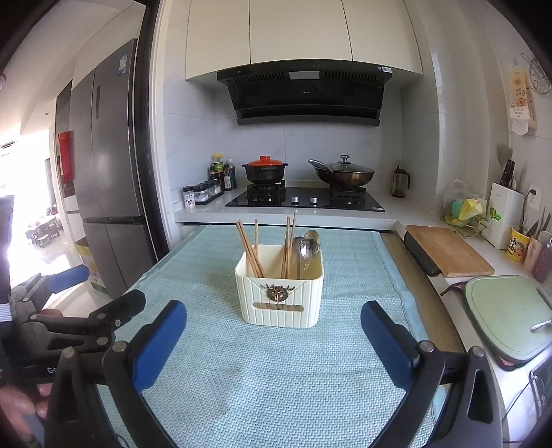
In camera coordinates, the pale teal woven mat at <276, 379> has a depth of 29.8 centimeters.
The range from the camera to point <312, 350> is 34.8 centimeters.
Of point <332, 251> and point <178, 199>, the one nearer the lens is point <332, 251>.
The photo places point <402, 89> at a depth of 89.1 centimeters.
